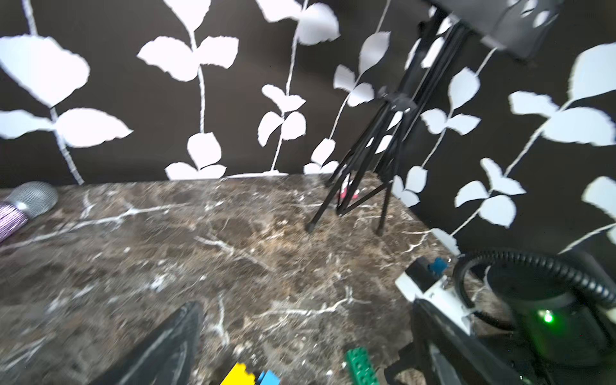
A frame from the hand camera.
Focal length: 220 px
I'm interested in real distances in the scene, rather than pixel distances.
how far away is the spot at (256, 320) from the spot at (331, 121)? Somewhere around 52 centimetres.
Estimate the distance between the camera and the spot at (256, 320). Approximately 34 centimetres.
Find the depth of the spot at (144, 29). It's about 36 centimetres away.
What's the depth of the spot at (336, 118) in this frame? 65 centimetres from the camera.
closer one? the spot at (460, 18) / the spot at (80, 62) Going with the spot at (460, 18).
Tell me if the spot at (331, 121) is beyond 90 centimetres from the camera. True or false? false
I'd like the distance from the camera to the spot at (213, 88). The depth is 47 centimetres.
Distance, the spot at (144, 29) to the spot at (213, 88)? Around 14 centimetres.
